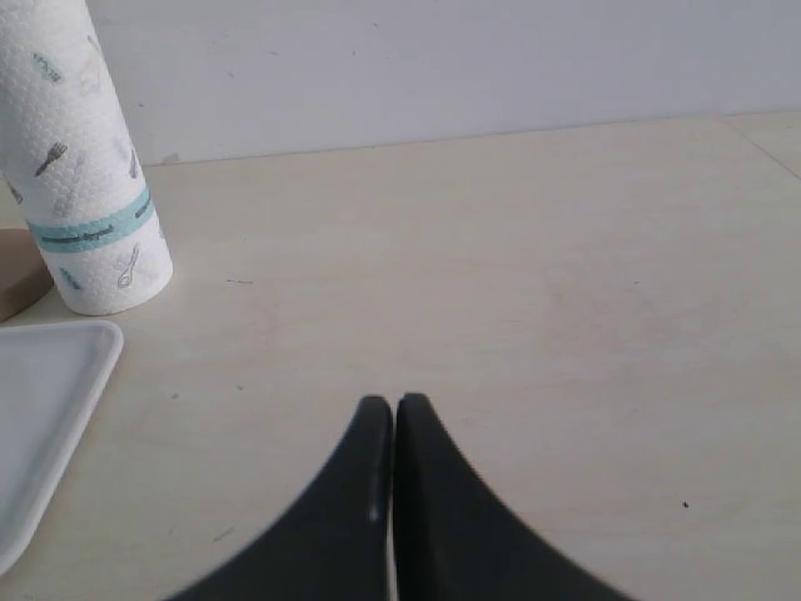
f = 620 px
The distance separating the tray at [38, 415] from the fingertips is 0.340 m.
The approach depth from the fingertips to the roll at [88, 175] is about 0.297 m.
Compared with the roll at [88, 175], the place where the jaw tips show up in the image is lower.
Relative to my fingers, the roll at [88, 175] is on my left.
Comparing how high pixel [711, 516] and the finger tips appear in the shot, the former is lower.
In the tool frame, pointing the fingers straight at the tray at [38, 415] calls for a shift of 0.215 m to the left and 0.139 m down.
